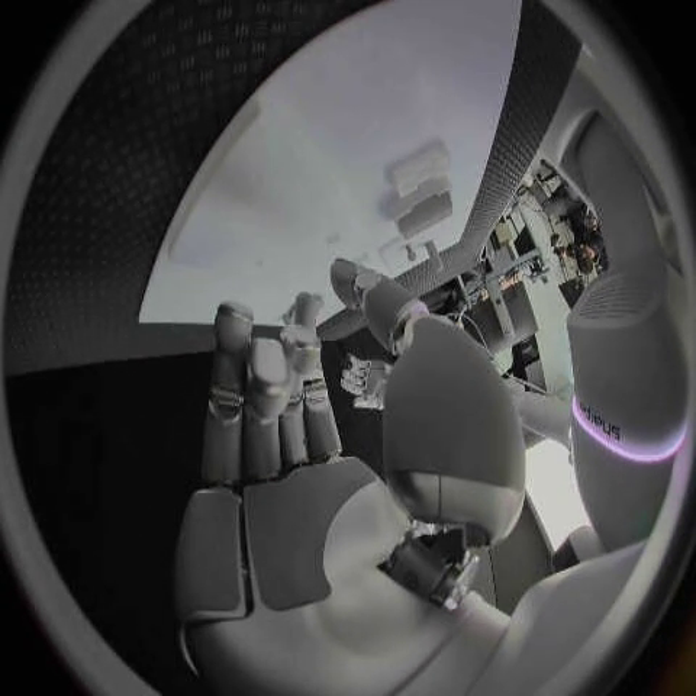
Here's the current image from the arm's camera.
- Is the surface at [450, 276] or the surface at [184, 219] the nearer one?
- The surface at [184, 219].
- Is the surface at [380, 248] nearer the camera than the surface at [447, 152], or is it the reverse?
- The surface at [447, 152].
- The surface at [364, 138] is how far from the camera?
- Roughly 10.7 cm.
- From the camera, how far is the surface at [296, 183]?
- Roughly 12.3 cm.
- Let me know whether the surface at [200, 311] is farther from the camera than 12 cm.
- Yes.
